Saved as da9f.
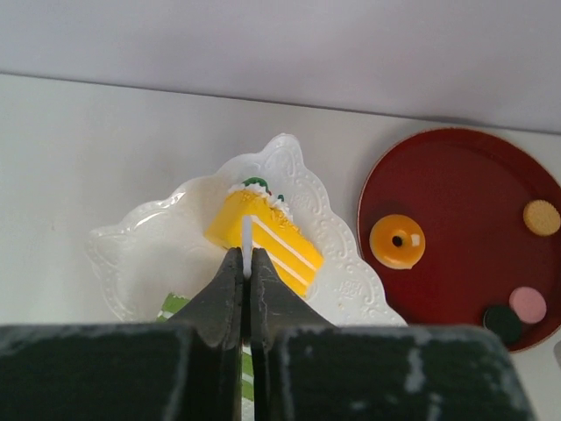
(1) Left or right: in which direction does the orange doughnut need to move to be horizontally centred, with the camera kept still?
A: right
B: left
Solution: B: left
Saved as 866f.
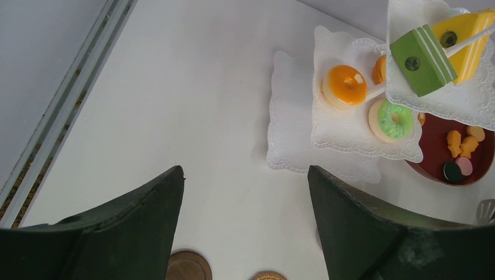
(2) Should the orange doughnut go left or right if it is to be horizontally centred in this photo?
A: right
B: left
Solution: B: left
